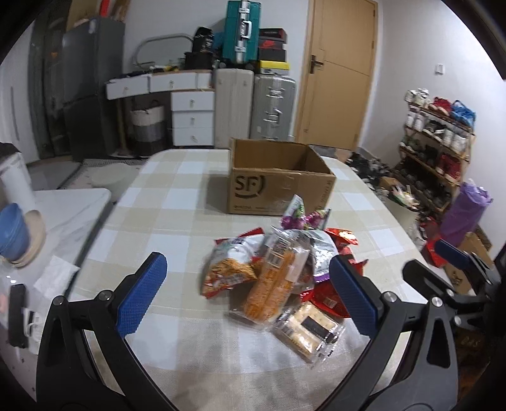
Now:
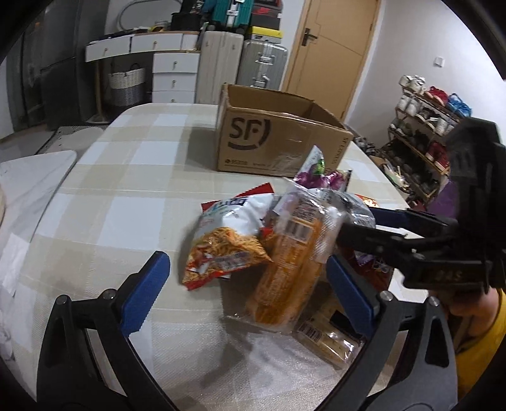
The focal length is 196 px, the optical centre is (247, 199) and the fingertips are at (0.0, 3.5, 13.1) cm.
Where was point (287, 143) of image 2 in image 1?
[280, 190]
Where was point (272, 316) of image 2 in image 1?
[256, 312]
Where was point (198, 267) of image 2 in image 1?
[213, 283]
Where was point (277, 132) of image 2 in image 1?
[271, 183]
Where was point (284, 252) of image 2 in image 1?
[265, 272]
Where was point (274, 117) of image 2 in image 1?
[267, 173]
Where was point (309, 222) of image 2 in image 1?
[281, 255]
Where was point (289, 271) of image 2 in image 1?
[267, 283]
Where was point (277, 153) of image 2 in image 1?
[273, 198]
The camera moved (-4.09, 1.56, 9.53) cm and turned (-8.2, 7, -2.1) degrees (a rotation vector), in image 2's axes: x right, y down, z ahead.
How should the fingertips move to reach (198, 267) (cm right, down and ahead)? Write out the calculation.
Same point in image 1: (213, 283)
Lens distortion: too large to triangulate
Depth ≈ 16.6 cm
Right of the camera ≈ -4.4 cm
Down from the camera ≈ 6.1 cm
From the fingertips = (right, down, depth) - fingertips = (-4.4, 6.1, 16.6) - (0.0, 3.5, 13.1) = (-4.4, 2.6, 3.5) cm
Would closing now pinch that exact spot? no
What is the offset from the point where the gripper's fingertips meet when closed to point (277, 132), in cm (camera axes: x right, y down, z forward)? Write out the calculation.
Same point in image 1: (271, 183)
Lens distortion: small
Corrected for the turn = (271, 183) rotated by (8.2, -7, 2.1) degrees = (248, 155)
Shift in x = 248 - 277 = -29 px
Pixels from centre = 248 - 247 = 1 px
Depth = (focal length * move right - pixels from centre * move ahead) / shift = (196 * (-4.09) - 1 * 9.53) / (-29) = (-801.64 - 9.53) / (-29) = -811.17 / (-29) = 28.0 cm
Right of the camera ≈ 4.5 cm
Down from the camera ≈ -10.2 cm
From the fingertips = (right, down, depth) - fingertips = (4.5, -10.2, 28.0) - (0.0, 3.5, 13.1) = (4.5, -13.7, 14.9) cm
Would closing now pinch that exact spot? no
